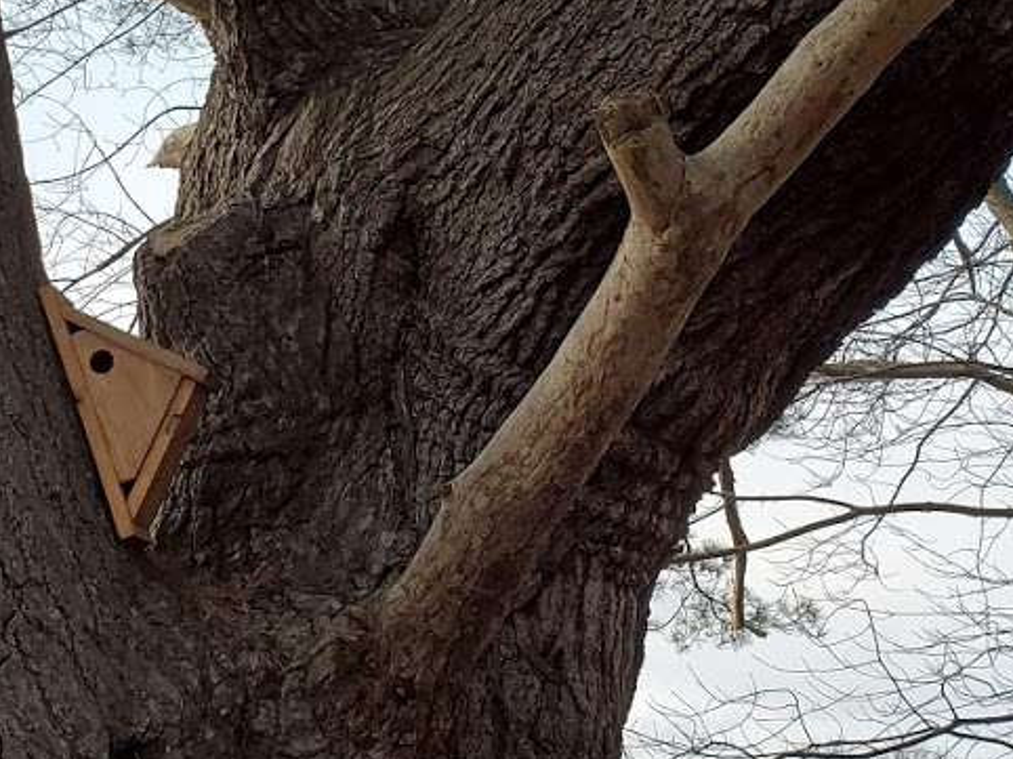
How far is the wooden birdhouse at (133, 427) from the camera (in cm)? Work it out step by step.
Endpoints: (49, 284), (131, 541)
True span ~ 18.3 cm
Span in the image = sqrt((131 - 49)**2 + (541 - 284)**2) = 270 px
Focal length ~ 1890 px
Distance from the camera = focal length * true span / span in the image = 1890 * 18.3 / 270 = 128.1 cm
